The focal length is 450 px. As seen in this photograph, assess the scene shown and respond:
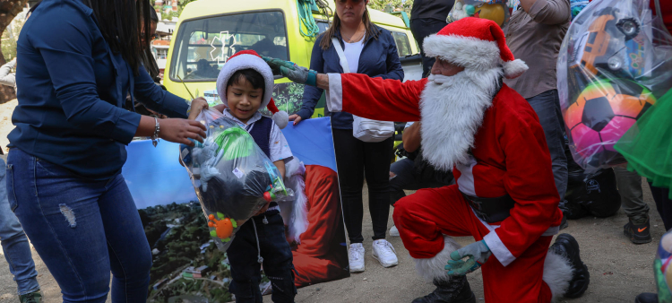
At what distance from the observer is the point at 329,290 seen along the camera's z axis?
2777 mm

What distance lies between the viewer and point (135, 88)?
208 centimetres

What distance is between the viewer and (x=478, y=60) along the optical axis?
1.95m

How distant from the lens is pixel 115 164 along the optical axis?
1.73 metres

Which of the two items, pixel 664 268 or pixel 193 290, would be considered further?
pixel 193 290

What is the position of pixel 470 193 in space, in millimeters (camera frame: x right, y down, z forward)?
(649, 201, 2145)

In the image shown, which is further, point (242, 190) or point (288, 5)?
point (288, 5)

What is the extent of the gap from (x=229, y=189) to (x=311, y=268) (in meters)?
1.17

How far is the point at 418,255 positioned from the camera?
2223 millimetres

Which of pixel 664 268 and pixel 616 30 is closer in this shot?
pixel 664 268

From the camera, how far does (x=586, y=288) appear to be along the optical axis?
95.5 inches

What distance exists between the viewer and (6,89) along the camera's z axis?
1028 cm

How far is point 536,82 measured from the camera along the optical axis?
2.87 meters

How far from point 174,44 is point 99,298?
3626 millimetres

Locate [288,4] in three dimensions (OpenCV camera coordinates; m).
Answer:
(-0.46, -1.44, 4.36)

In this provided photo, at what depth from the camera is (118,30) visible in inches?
64.8

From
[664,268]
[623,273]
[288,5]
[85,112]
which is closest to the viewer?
[664,268]

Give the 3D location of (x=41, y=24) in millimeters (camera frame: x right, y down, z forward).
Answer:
(-954, -411, 1444)

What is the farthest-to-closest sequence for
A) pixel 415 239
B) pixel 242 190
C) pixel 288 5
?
pixel 288 5
pixel 415 239
pixel 242 190

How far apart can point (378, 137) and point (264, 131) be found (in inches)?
39.1

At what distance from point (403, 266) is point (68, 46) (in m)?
2.39

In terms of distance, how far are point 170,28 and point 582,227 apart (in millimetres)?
22703

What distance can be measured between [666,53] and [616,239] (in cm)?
210
